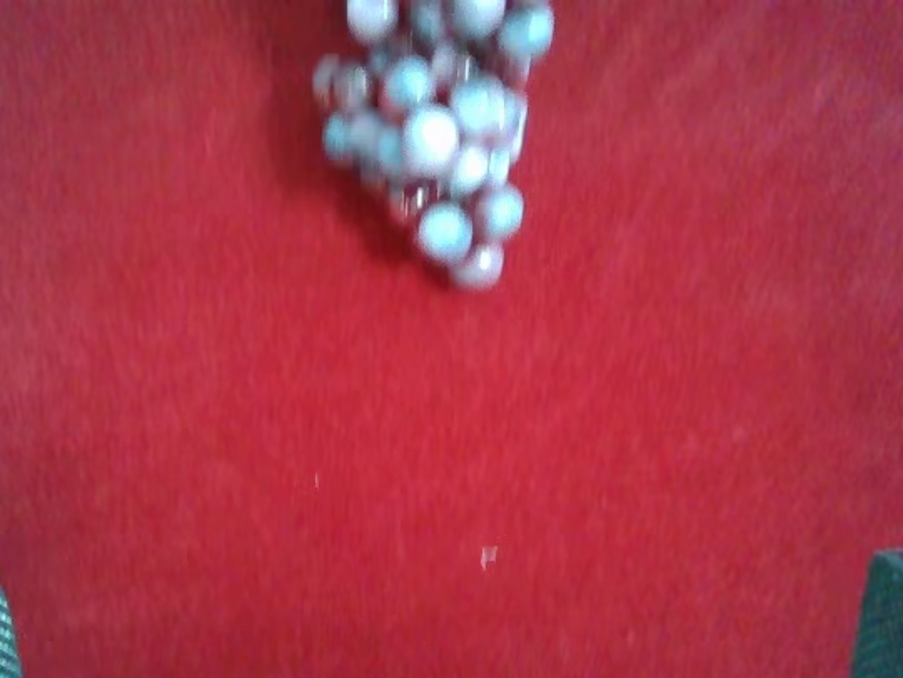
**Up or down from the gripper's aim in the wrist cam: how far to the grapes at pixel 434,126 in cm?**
2.7 up

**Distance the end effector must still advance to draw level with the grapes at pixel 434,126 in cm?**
21.5

